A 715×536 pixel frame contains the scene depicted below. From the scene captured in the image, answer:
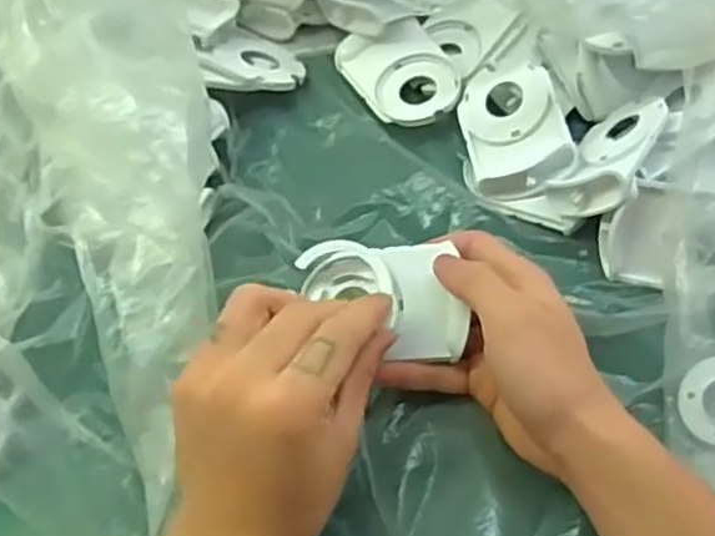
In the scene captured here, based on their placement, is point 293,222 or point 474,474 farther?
point 293,222

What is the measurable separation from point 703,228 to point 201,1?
0.33 m

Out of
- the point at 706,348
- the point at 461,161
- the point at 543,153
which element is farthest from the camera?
the point at 461,161

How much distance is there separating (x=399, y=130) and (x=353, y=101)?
1.44 inches

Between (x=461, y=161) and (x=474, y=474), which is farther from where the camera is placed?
(x=461, y=161)

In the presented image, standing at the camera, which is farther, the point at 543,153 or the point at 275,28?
the point at 275,28

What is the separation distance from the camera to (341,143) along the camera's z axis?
48.5 cm

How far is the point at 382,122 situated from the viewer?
0.48 metres

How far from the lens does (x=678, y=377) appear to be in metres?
0.35

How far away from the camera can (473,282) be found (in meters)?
0.35

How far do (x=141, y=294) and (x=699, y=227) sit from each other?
0.898 feet

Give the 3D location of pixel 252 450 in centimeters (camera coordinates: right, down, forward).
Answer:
(-3.8, 6.9, 29.9)

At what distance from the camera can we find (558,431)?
1.036ft

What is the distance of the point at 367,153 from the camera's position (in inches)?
18.84

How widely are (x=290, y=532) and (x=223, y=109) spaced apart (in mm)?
271

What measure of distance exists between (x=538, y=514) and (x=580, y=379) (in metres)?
0.08

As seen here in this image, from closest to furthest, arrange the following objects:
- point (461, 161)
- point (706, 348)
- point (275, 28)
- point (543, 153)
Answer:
point (706, 348)
point (543, 153)
point (461, 161)
point (275, 28)

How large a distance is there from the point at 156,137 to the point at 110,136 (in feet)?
0.09

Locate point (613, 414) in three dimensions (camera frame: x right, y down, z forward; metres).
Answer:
(0.109, 0.062, 0.313)

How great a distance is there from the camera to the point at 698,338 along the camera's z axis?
1.141ft

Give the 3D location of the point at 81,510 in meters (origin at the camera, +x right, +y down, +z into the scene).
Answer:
(-0.122, 0.112, 0.376)

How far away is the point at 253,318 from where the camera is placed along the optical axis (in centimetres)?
33.8

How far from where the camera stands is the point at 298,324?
0.33 meters
